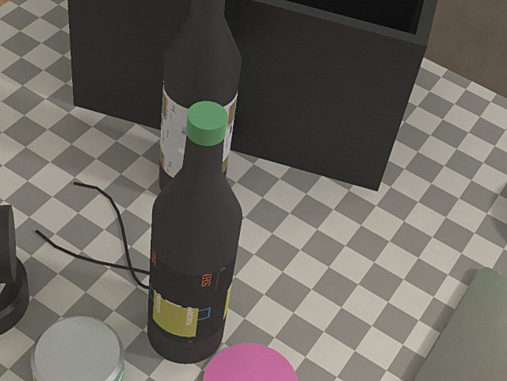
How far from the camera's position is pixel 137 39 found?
3.122 ft

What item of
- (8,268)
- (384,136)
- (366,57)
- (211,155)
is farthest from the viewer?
(384,136)

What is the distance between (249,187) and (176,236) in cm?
30.7

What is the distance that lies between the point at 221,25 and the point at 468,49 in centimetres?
81.9

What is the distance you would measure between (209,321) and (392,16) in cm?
53.3

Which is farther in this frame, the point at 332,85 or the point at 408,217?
the point at 408,217

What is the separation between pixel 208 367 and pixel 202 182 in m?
0.24

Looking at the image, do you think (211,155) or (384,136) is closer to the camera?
(211,155)

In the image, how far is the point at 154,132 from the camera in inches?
41.04

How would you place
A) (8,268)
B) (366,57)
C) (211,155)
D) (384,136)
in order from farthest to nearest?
(384,136) > (366,57) > (8,268) > (211,155)

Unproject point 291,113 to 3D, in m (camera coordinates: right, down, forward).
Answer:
(0.042, -0.086, 0.969)

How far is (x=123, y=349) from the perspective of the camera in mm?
813

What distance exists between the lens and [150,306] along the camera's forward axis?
2.660ft

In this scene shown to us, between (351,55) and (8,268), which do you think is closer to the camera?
(8,268)

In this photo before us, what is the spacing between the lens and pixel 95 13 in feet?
3.09

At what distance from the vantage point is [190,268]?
72.6 cm

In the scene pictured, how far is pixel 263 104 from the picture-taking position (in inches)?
38.22

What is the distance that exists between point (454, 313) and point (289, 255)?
18.3 centimetres

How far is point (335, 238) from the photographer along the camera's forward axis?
96.9 cm

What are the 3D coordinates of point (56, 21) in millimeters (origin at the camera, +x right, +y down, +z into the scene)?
(-261, -223, 1154)

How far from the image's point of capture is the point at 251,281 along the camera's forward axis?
3.014 feet

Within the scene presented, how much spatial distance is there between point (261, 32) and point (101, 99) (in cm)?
24.1

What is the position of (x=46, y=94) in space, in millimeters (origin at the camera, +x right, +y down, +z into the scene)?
(-253, -118, 1064)
